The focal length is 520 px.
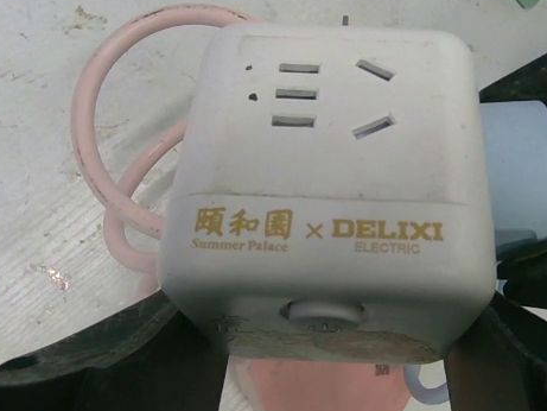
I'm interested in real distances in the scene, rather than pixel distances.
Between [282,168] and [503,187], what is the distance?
45 mm

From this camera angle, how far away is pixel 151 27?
7.20 inches

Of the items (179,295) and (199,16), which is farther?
(199,16)

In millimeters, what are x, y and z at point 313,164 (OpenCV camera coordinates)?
(7, -7, 86)

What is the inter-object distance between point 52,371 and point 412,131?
65mm

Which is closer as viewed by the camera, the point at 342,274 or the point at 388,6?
the point at 342,274

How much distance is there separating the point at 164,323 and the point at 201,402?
0.03 m

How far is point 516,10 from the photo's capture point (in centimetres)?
35.4

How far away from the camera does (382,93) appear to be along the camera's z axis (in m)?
0.09

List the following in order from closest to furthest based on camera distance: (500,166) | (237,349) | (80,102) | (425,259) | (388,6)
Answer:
(425,259)
(500,166)
(237,349)
(80,102)
(388,6)

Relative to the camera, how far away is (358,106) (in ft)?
0.30

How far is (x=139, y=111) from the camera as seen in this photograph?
285 mm

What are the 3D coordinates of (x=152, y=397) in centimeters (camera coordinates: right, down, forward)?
(-2.1, 3.3, 9.4)

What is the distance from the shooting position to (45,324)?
10.40 inches

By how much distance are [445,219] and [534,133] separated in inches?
1.45

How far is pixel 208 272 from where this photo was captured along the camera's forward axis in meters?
0.08

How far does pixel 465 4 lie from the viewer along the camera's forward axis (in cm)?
34.4

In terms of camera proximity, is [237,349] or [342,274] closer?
[342,274]

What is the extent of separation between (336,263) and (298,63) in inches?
1.60

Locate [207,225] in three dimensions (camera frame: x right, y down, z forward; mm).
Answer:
(-10, 3, 83)

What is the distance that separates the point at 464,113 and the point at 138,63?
0.766ft

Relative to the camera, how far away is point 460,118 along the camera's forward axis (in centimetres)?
8.8

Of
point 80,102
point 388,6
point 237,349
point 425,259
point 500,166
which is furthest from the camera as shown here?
point 388,6
